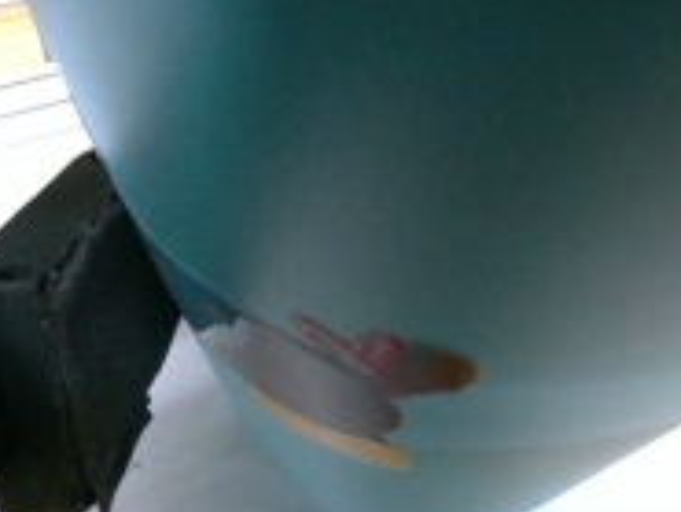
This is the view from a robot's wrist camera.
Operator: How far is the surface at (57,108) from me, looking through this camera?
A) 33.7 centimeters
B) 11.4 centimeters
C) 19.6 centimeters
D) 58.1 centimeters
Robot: C)
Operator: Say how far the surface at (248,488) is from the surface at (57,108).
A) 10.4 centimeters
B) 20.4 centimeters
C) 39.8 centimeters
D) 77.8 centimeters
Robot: A)
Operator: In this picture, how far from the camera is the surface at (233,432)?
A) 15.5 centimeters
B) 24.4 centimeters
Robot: A)
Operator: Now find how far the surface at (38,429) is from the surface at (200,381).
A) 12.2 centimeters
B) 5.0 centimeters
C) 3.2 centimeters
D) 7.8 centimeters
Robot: D)
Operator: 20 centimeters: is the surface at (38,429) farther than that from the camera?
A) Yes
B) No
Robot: B)
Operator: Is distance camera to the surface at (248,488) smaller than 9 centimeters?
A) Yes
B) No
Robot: B)
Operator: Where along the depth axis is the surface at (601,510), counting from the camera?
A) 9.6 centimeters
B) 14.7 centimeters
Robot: B)
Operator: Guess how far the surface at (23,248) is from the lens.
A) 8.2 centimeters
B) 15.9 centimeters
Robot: A)
